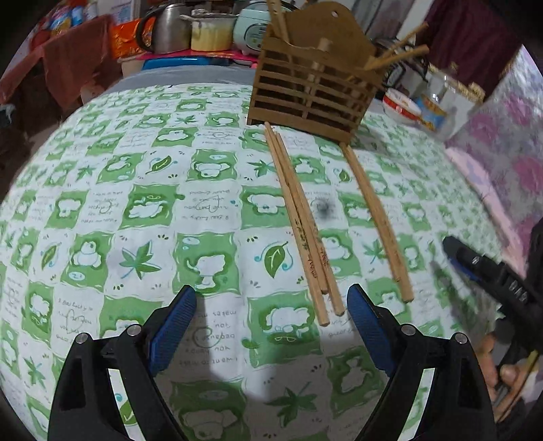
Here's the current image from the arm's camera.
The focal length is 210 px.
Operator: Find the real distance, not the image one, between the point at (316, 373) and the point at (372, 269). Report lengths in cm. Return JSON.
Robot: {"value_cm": 9.4}
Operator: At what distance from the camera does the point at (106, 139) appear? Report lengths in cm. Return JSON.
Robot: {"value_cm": 17.1}
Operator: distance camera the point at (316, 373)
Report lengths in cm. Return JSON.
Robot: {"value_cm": 10.3}
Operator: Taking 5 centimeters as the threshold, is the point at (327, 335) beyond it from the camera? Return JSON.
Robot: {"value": true}
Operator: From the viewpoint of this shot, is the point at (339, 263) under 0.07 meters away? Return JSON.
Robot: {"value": false}
